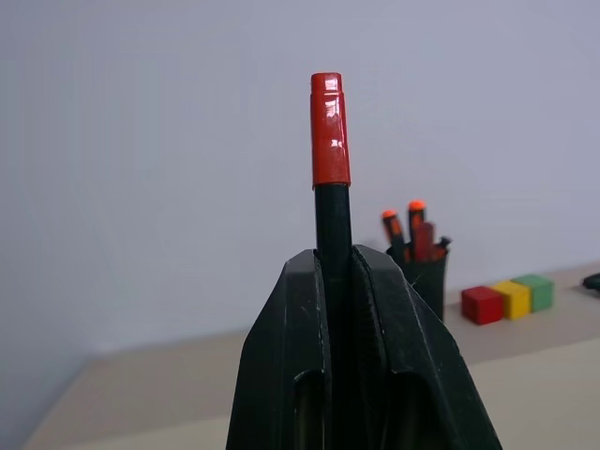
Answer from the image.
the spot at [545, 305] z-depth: 21.4 inches
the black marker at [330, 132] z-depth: 4.0 inches
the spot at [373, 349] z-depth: 2.5 inches
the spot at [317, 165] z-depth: 4.0 inches
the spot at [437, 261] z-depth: 18.9 inches
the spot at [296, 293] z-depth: 3.0 inches
